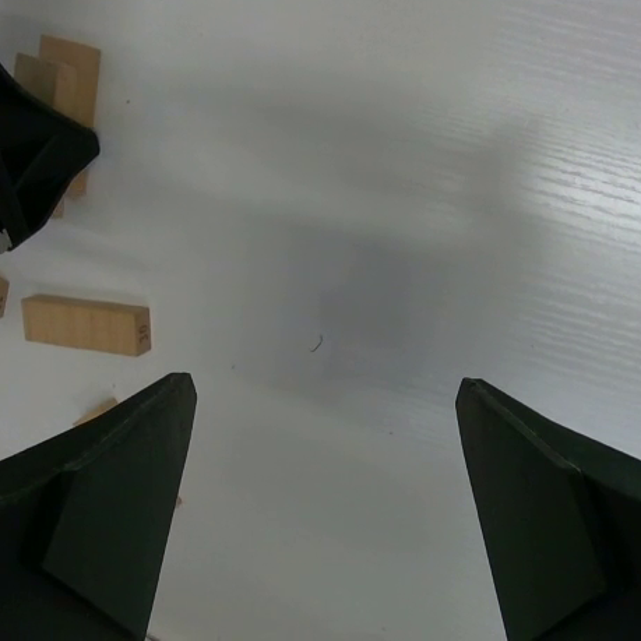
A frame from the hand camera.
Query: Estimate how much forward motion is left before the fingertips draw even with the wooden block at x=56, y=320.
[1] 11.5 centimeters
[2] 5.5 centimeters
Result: 1
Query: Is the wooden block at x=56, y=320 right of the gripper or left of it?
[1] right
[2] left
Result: 2
